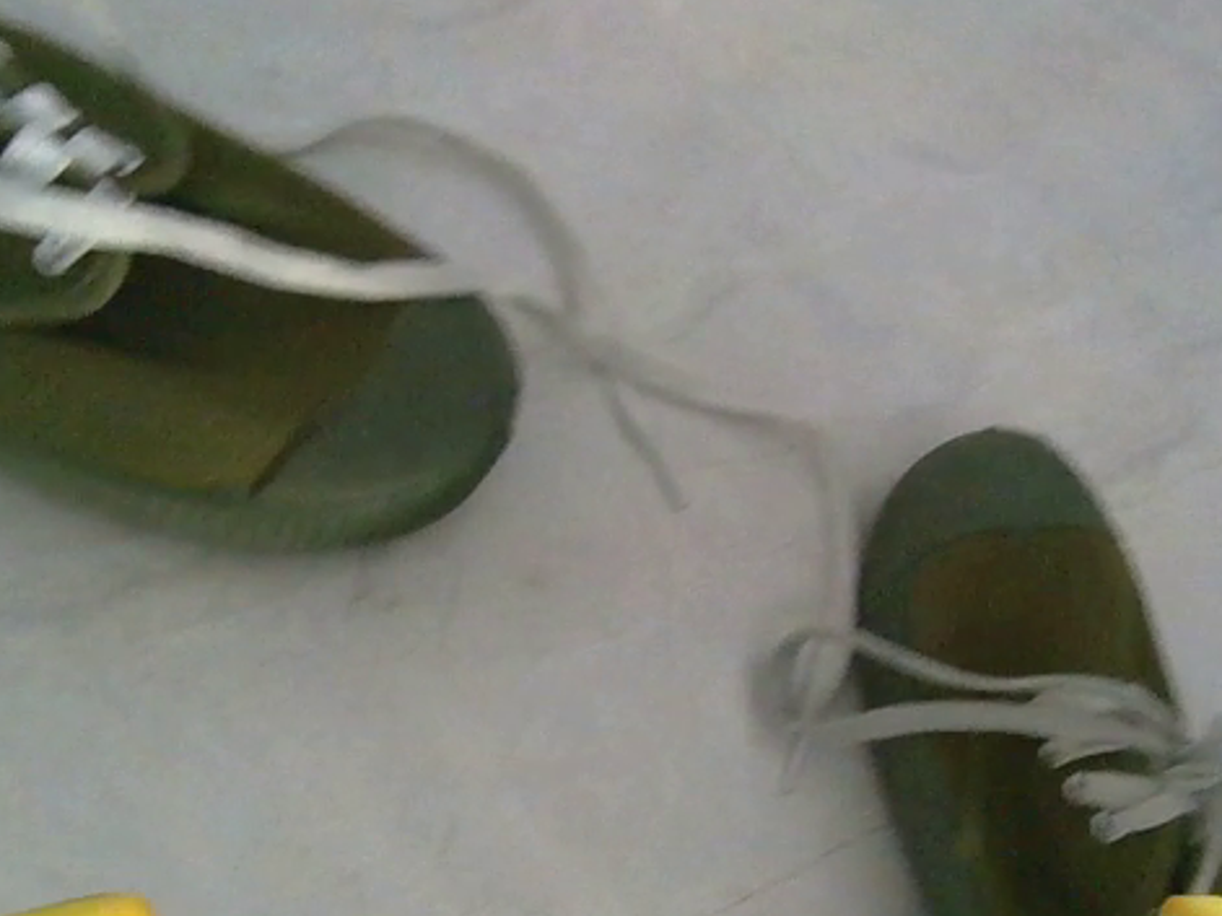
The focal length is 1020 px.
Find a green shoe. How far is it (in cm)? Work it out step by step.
Location: (276, 411)
Opposite edges: (28, 473), (208, 128)
Size in pixels = √((208 - 28)² + (473 - 128)²) = 389 px
Real size ≈ 9.4 cm
Depth = focal length · real size / size in pixels = 1020 · 9.4 / 389 = 24.6 cm
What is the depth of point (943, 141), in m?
0.426
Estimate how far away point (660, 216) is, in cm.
35.0
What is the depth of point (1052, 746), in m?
0.271
